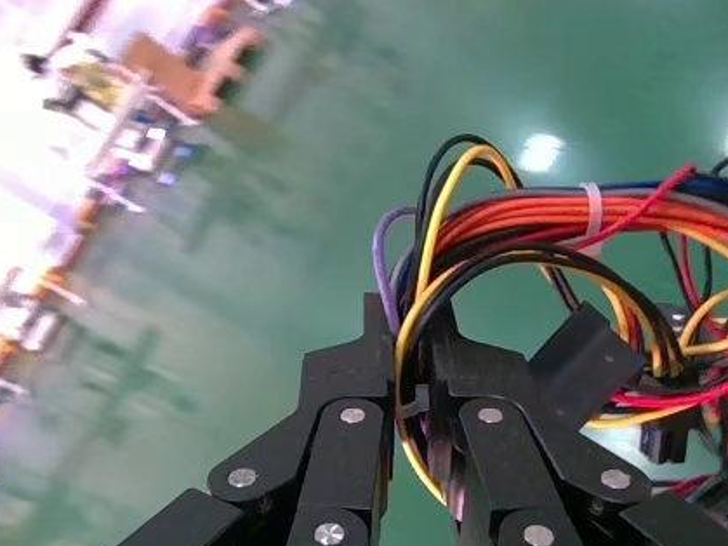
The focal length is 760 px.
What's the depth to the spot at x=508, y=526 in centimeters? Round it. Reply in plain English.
From the viewpoint of this photo, the spot at x=508, y=526 is 9 centimetres away.

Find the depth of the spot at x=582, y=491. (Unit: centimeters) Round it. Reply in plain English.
From the lens, the spot at x=582, y=491 is about 10 centimetres away.

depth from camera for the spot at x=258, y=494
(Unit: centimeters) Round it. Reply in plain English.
The range from the camera to the spot at x=258, y=494 is 10 centimetres.

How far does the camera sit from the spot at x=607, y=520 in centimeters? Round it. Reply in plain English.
The spot at x=607, y=520 is at a depth of 10 centimetres.

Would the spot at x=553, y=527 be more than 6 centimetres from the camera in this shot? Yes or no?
Yes

